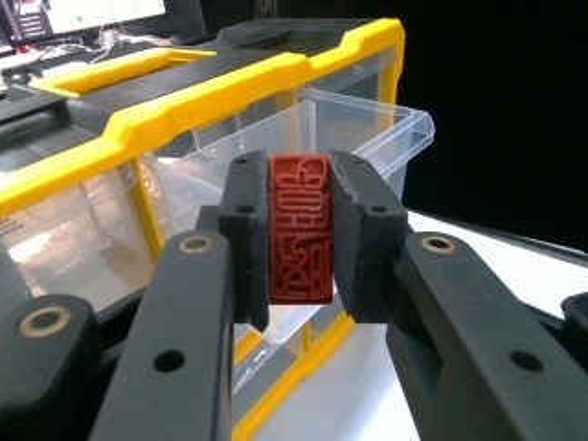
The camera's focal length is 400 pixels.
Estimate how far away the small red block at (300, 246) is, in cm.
11.0
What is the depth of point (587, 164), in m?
0.995
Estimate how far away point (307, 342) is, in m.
0.399
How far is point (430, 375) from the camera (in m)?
0.071
